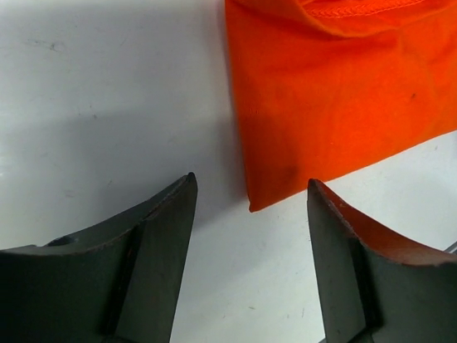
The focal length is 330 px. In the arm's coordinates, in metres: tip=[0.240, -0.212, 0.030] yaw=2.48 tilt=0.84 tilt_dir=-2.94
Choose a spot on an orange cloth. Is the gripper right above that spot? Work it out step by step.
Orange cloth: at (367, 47)
Going straight down, the gripper lands at: (230, 172)
Error right in the picture ≈ 0.077 m
Error up in the picture ≈ 0.062 m
Picture right, in the arm's axes = (cos(yaw), sin(yaw)) = (cos(2.48), sin(2.48)) = (-0.789, 0.614)
Picture up, in the arm's axes = (-sin(yaw), cos(yaw)) = (-0.614, -0.789)
Move = error right * picture right + error up * picture up = 0.077 * (-0.789, 0.614) + 0.062 * (-0.614, -0.789) = (-0.099, -0.002) m
Target = tip + move = (0.240, -0.212) + (-0.099, -0.002) = (0.141, -0.214) m
Distance to move = sqrt((-0.099)^2 + (-0.002)^2) = 0.099 m
Lined up (within 0.02 m)? 0.099 >= 0.02, so no
